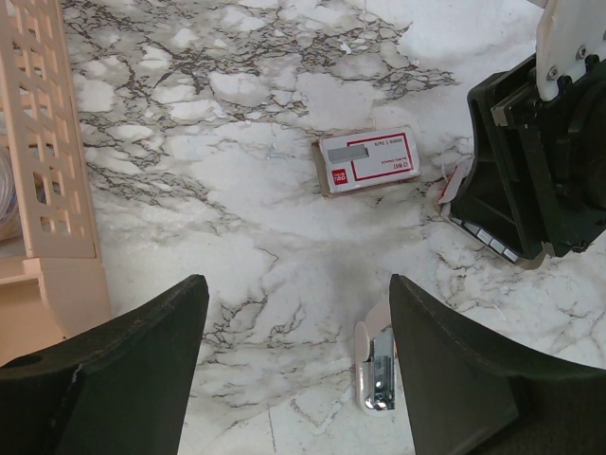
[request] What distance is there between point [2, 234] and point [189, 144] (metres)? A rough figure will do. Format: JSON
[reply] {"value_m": 0.12}
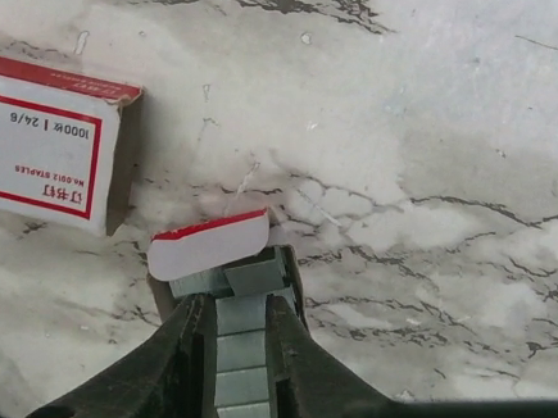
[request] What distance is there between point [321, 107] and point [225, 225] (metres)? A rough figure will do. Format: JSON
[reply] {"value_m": 0.04}
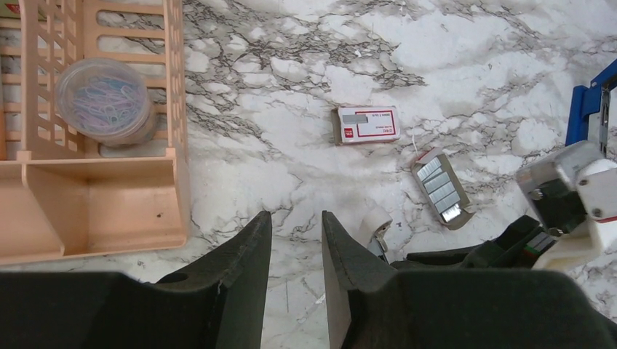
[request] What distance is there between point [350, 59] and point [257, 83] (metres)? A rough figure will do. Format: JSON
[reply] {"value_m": 0.11}
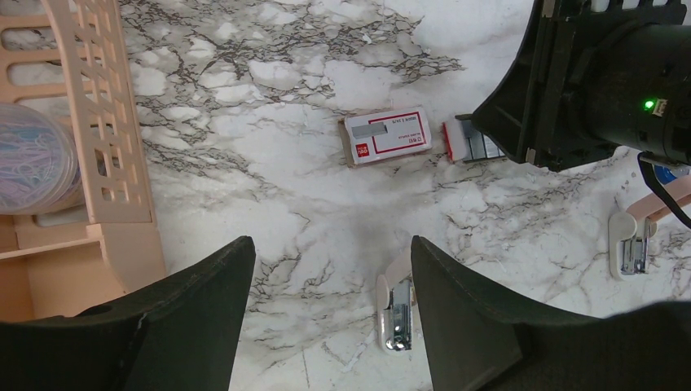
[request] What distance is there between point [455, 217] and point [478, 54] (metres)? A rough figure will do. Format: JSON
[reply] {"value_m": 0.15}
